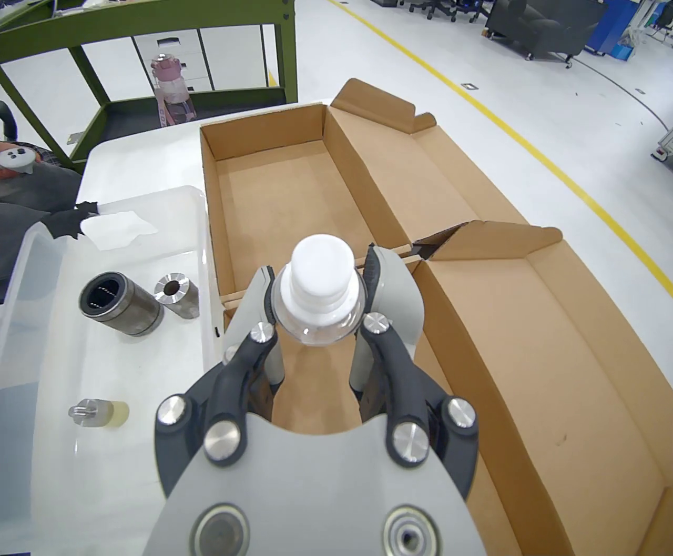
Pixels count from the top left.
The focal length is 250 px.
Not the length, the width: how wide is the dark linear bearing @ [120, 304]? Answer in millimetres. About 53 mm across.
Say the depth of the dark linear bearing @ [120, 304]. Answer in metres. It's roughly 0.241 m from the lens.
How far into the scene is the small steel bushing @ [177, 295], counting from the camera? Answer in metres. Roughly 0.266 m.
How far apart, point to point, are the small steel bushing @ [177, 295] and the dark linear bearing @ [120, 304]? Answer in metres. Estimated: 0.051 m.
